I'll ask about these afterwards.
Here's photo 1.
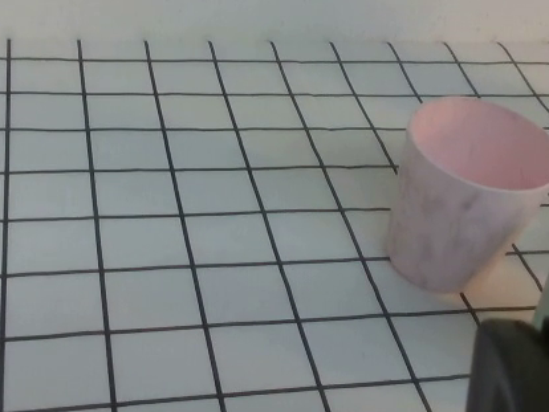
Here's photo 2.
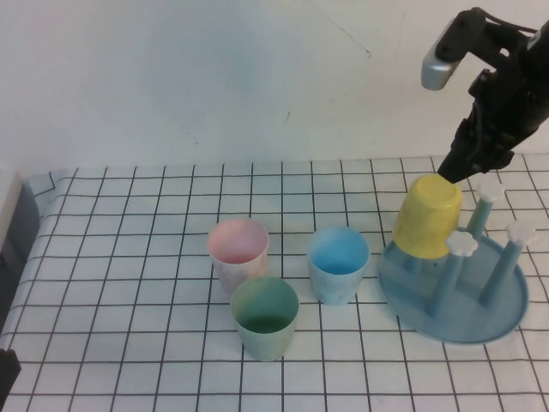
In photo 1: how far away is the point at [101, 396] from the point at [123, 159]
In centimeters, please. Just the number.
15.4

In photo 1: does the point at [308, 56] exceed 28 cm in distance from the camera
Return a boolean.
true

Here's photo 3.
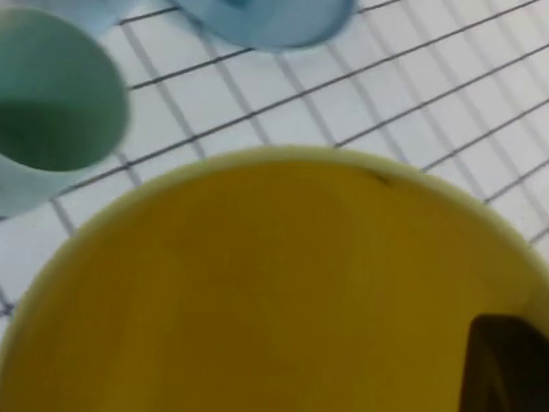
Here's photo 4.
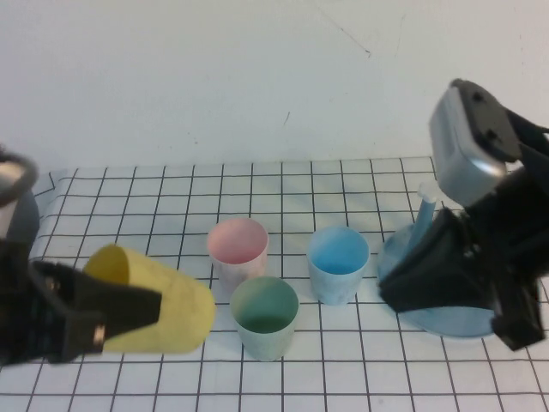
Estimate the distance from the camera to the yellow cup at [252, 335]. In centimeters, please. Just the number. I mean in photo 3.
16.2

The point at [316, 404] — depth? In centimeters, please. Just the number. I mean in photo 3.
16.1

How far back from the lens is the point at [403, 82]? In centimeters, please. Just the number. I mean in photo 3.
58.5

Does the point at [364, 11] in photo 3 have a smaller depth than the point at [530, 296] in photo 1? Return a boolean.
false

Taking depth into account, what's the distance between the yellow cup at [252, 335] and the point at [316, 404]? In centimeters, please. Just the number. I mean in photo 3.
1.8

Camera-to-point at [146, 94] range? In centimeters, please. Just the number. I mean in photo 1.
50.4

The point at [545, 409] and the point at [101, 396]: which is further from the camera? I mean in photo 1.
point at [101, 396]

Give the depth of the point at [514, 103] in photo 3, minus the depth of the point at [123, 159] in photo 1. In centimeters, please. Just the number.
19.4

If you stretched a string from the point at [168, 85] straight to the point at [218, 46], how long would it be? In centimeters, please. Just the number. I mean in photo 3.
4.9

